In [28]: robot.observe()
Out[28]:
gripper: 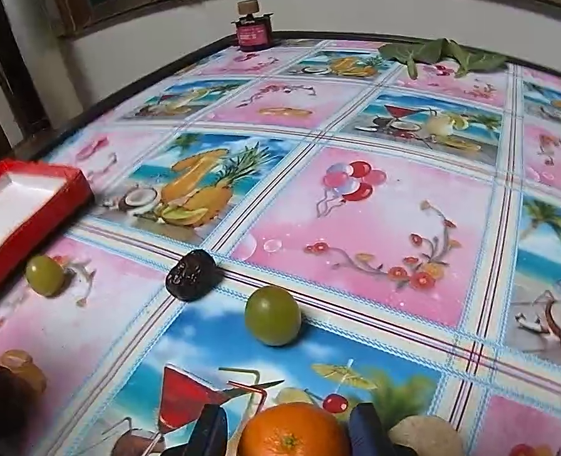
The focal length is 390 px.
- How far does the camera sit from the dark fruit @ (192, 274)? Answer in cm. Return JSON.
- {"value_cm": 18.4}
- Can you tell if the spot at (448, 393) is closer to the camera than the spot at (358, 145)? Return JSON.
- {"value": true}
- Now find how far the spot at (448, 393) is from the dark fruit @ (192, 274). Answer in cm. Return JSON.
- {"value_cm": 12.9}
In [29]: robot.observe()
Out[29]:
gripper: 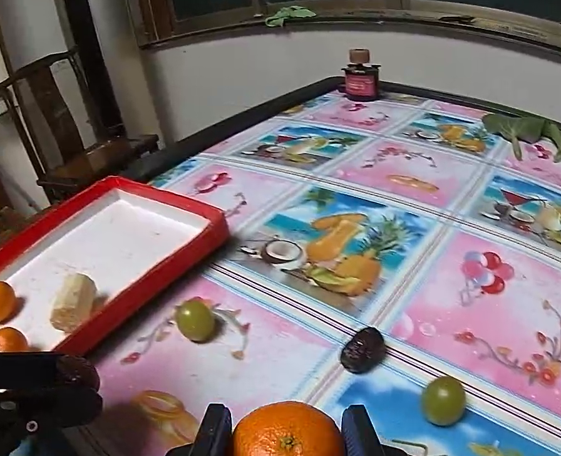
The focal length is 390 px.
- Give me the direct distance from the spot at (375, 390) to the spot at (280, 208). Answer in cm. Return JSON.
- {"value_cm": 20.3}
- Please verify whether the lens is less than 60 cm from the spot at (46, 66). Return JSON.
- {"value": false}
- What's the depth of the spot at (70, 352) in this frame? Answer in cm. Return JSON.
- {"value_cm": 21.1}
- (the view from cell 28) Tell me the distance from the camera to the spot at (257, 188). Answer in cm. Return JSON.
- {"value_cm": 25.9}
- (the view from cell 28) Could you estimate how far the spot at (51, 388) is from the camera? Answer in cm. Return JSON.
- {"value_cm": 15.7}
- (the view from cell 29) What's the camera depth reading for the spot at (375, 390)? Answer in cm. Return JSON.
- {"value_cm": 18.7}
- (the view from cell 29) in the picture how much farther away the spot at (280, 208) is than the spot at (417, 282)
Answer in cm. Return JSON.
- {"value_cm": 10.3}
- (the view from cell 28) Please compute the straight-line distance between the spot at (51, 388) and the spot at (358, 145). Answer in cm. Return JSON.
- {"value_cm": 25.9}
